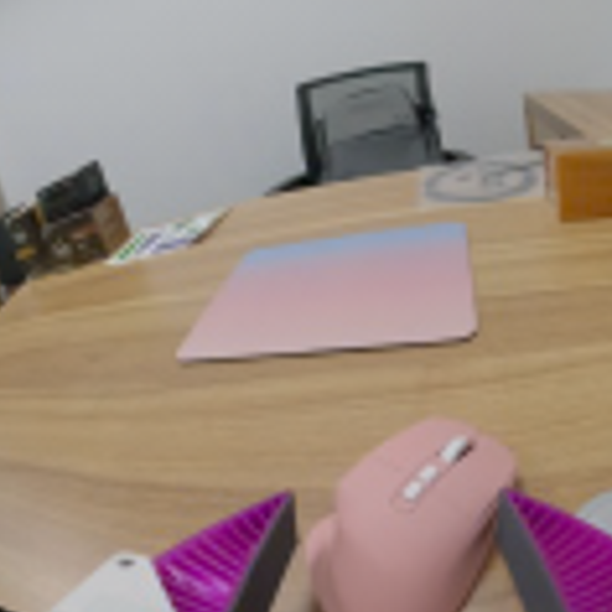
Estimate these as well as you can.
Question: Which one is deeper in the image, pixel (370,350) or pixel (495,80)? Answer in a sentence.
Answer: That would be pixel (495,80).

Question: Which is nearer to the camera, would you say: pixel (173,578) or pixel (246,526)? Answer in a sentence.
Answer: Pixel (173,578) is nearer.

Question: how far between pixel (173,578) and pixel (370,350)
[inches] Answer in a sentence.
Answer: I get 10.0 in.

